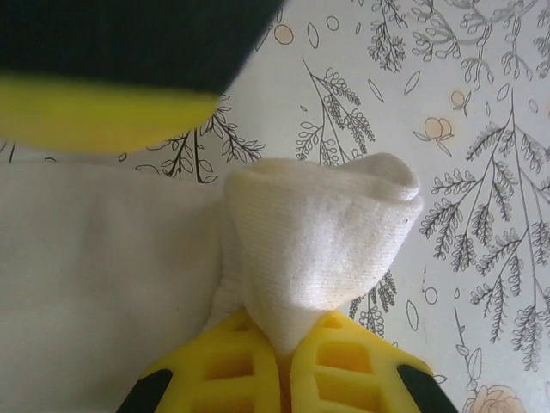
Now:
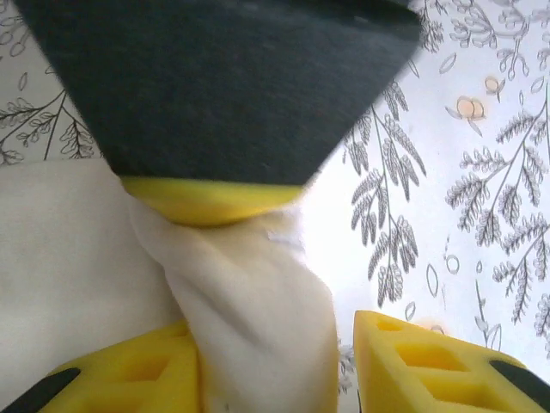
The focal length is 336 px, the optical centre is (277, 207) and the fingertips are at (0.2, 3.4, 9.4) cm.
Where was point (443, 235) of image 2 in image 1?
[419, 268]
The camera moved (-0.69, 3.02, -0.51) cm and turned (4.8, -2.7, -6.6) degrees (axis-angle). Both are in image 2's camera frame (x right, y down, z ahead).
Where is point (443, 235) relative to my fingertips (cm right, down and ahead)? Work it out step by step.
Match in image 1: (419, 268)
Lens distortion: small
With the camera's turn undone = (419, 268) rotated by (-4.8, 2.7, 6.6) degrees = (431, 317)
Shift in y = 317 - 235 = 82 px
Pixels from centre = 317 - 207 = 110 px
Depth = (focal length · move down - pixels from centre · move ahead) / shift = (336 · 3.02 - 110 · (-0.51)) / 82 = (1014.72 - (-56.1)) / 82 = 1070.82 / 82 = 13.1 cm
Right of the camera = (x - centre x) · depth / focal length = (443 - 277) · 13.1 / 336 = 6.5 cm
Down from the camera = (y - centre y) · depth / focal length = (235 - 207) · 13.1 / 336 = 1.1 cm
Offset = (right, down, depth) - fingertips = (6.5, 1.1, 13.1) - (0.2, 3.4, 9.4) = (6.3, -2.3, 3.7) cm
If I closed now, would that point be between the fingertips? no
